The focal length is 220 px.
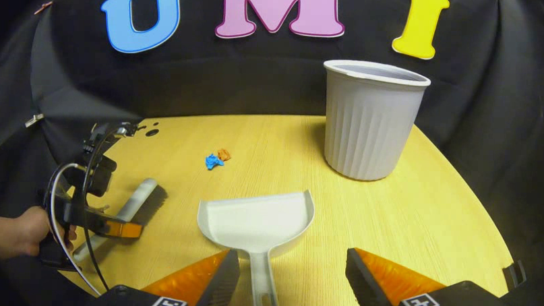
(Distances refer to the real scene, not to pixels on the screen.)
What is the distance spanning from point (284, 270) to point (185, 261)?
0.161 metres

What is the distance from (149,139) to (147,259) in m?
0.480

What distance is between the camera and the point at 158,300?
67mm

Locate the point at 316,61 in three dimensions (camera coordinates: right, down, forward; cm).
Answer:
(12.1, -29.7, 55.6)

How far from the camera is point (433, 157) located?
1.600 ft

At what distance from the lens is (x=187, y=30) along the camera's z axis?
1.644 feet

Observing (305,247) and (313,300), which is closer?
(313,300)

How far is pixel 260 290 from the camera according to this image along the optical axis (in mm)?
217

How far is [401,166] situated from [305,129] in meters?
0.307

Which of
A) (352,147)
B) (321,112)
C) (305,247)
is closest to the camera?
(305,247)

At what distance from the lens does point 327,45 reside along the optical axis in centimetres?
51.5

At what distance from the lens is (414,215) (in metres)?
0.336

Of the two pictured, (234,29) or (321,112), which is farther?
(321,112)

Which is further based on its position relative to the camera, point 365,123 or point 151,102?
point 151,102

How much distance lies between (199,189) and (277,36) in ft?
1.587

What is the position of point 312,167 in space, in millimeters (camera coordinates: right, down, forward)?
(93, 38, 487)

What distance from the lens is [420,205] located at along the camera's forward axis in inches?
13.92

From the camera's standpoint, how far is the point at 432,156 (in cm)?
49.4

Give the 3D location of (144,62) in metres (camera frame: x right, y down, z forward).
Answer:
(-0.429, -0.342, 0.564)

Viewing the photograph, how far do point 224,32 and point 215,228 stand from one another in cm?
55.6

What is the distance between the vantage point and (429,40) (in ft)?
1.409

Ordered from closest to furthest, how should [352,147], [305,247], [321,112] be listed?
[305,247]
[352,147]
[321,112]

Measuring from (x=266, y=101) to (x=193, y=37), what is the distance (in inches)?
13.06
